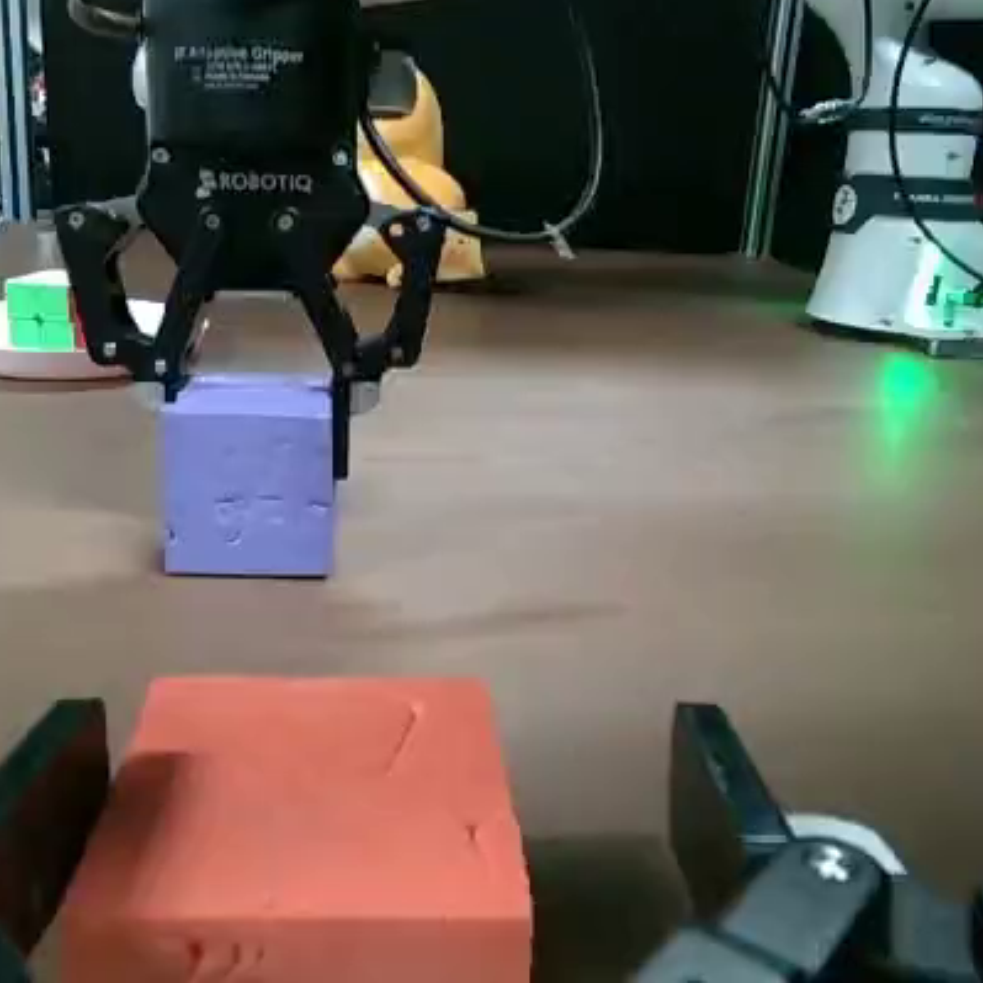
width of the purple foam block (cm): 6
